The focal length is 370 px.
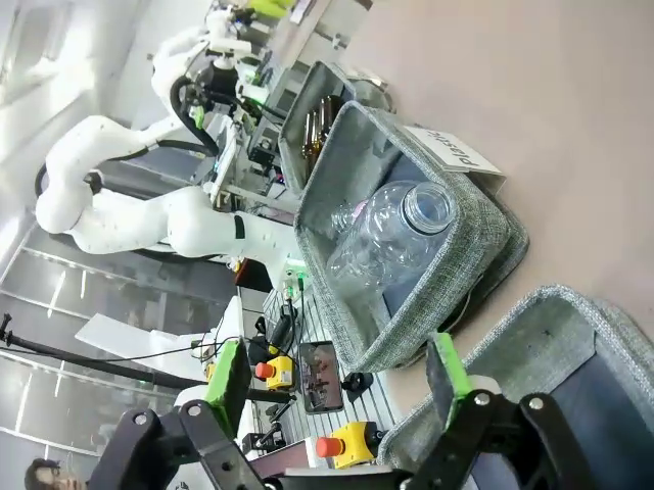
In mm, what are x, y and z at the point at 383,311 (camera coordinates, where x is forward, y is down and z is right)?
(461, 75, 70)

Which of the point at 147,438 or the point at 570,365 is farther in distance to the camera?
the point at 570,365

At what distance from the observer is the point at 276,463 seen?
733 mm

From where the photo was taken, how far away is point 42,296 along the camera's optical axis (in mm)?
2748

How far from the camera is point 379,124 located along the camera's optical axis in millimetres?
389

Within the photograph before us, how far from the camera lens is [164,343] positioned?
47.52 inches

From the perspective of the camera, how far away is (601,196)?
0.828 ft

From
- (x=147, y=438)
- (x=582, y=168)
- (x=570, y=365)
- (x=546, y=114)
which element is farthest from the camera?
(x=546, y=114)

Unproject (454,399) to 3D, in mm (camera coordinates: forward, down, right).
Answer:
(100, 43, 37)

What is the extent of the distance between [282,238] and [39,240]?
11.177 feet

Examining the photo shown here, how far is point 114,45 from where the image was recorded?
333.8 cm

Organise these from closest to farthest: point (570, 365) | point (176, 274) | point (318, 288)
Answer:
point (570, 365)
point (318, 288)
point (176, 274)

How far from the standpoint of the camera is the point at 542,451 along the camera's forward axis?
0.07 m

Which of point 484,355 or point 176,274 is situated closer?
point 484,355

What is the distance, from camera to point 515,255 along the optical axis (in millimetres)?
315

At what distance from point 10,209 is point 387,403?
327.4cm

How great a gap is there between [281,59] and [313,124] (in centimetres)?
168.1

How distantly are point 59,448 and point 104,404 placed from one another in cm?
64.3

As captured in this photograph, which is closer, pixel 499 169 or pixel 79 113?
pixel 499 169

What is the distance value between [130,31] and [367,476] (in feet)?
16.81

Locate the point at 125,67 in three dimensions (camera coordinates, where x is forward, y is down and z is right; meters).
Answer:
(4.103, -2.515, -2.764)

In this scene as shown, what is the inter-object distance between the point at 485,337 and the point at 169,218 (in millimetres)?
714

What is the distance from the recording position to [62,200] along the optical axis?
2.089 ft
